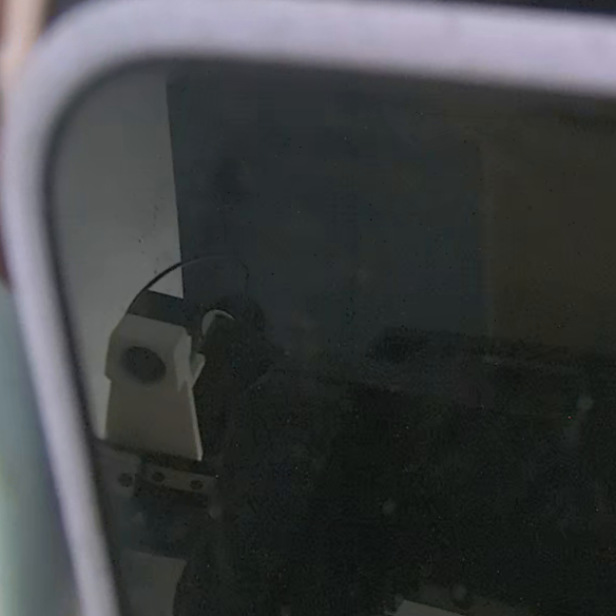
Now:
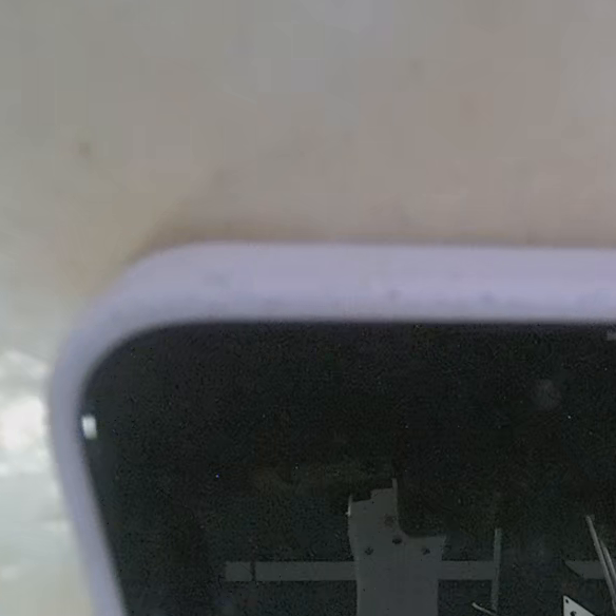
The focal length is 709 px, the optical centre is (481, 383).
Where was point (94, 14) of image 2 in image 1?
out of view
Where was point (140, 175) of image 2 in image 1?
out of view
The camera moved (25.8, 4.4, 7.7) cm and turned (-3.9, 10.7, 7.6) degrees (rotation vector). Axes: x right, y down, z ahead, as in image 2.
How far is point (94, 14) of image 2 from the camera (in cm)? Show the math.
In image 1: out of view, so can't triangulate
Depth by eye ≈ 5.5 cm
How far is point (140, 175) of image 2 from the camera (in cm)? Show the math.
In image 1: out of view, so can't triangulate
Depth by eye ≈ 6.1 cm
